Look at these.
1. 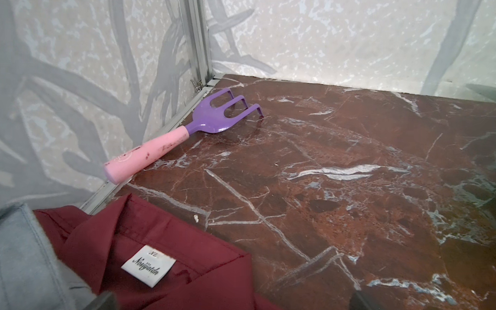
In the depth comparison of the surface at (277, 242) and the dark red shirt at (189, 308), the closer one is the dark red shirt at (189, 308).
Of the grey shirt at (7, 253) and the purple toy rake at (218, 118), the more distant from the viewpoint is the purple toy rake.
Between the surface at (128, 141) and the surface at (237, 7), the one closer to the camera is the surface at (128, 141).
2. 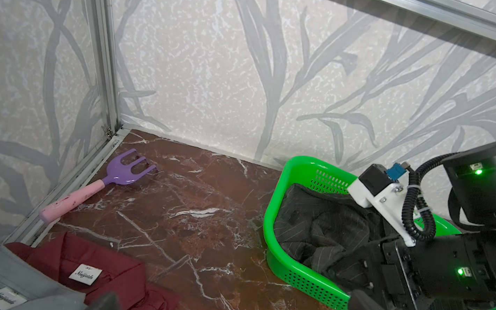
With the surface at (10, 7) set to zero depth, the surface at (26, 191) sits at 3.1 in.
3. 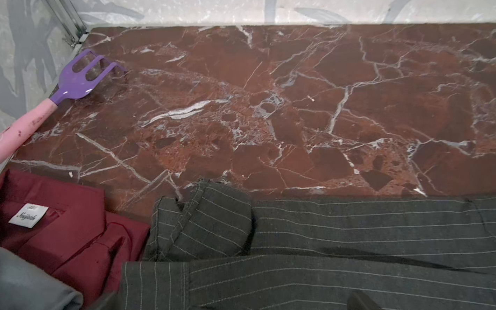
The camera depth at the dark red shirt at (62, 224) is 8.7 in.
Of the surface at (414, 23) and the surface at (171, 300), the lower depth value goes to the surface at (171, 300).
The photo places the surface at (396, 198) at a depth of 10.0 in.
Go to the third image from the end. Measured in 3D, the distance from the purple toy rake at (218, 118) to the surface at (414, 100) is 10.9 in.
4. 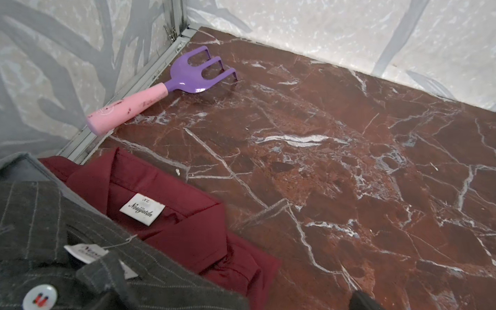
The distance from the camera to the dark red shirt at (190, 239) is 7.7 in.
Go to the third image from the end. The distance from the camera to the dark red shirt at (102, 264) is 12.5 in.
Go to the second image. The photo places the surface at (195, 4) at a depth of 18.3 in.
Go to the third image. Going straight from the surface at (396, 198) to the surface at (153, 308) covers 10.0 in.
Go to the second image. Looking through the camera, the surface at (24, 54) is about 13.4 in away.
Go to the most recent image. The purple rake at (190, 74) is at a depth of 13.0 in.
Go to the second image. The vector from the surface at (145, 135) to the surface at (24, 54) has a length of 10.5 in.
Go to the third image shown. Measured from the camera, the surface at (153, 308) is 6.7 in away.
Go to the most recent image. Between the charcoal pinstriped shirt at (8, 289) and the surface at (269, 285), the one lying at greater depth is the surface at (269, 285).
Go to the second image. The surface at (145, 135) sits 22.7 in from the camera.
